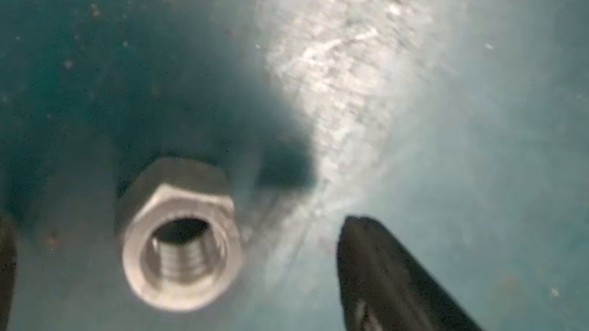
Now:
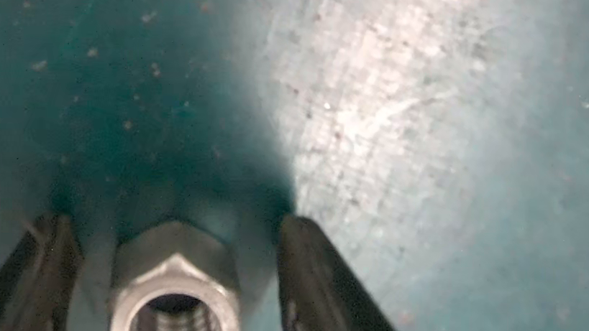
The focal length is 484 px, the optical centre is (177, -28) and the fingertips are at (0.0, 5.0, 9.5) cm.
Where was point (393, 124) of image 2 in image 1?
[317, 63]
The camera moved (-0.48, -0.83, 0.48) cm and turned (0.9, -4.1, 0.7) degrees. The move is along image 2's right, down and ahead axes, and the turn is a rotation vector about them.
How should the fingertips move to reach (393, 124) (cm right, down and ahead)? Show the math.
In image 1: (317, 63)
Lens distortion: small
Without the rotation = (317, 63) rotated by (-0.9, 4.1, -0.7) degrees = (357, 71)
Disparity in y = 71 - 124 = -53 px
Pixels from centre = 71 - (-28) = 99 px
Depth = (focal length · move down - pixels from centre · move ahead) / disparity = (484 · (-0.83) - 99 · 0.48) / (-53) = (-401.72 - 47.52) / (-53) = -449.24 / (-53) = 8.5 cm
Right of the camera ≈ 3.8 cm
Down from the camera ≈ 2.5 cm
From the fingertips = (right, down, depth) - fingertips = (3.8, 2.5, 8.5) - (0.0, 5.0, 9.5) = (3.8, -2.5, -1.0) cm
Between the fingers? no
